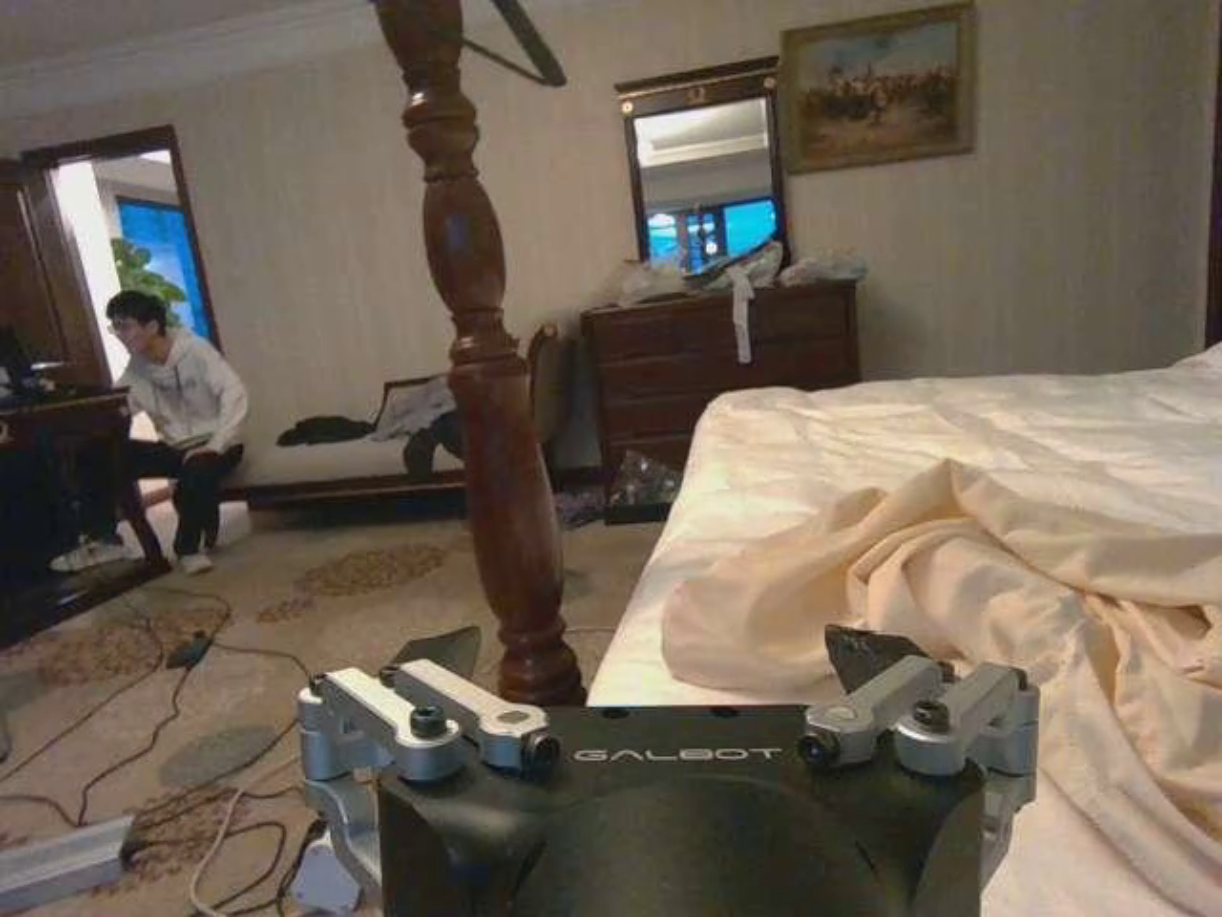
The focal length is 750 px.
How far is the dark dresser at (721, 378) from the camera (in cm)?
326.3
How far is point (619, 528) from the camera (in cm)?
318.5
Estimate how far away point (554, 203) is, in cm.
374.6
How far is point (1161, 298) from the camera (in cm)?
342.1
